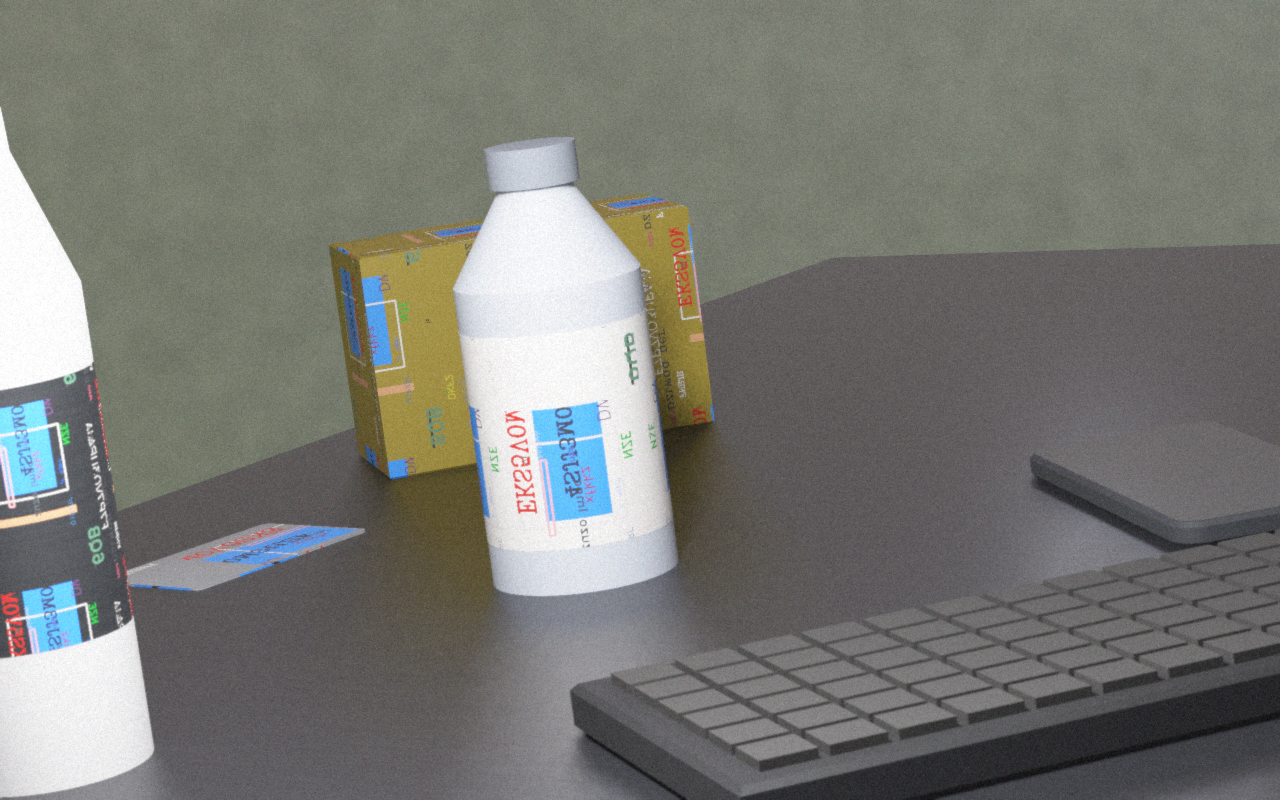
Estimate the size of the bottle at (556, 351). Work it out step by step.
Physical span: about 14.7 cm
Edge pixels: (529, 140), (587, 591)
Apparent span = sqrt((587 - 529)^2 + (591 - 140)^2) = 455 px
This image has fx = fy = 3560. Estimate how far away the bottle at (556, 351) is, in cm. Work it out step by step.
Distance = focal length * physical span / apparent span = 3560 * 14.7 / 455 = 115.0 cm
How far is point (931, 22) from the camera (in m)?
4.26
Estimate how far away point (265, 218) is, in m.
4.46
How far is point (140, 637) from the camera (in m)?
1.18
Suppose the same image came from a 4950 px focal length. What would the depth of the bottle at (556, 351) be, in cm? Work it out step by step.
Distance = focal length * physical span / apparent span = 4950 * 14.7 / 455 = 159.9 cm
